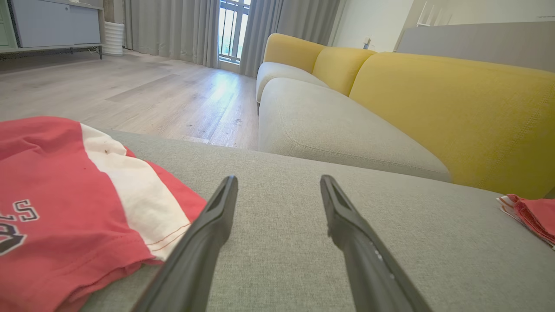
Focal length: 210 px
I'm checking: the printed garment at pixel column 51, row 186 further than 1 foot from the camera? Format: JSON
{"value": false}

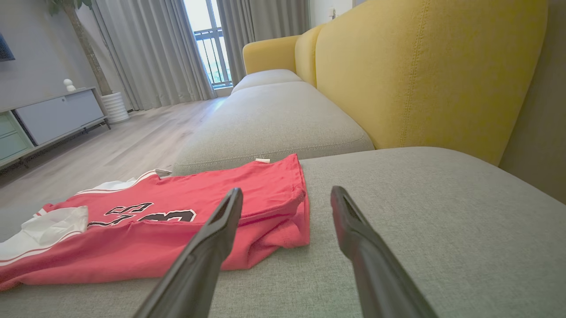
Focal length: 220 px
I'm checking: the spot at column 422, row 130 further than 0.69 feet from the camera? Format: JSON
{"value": true}

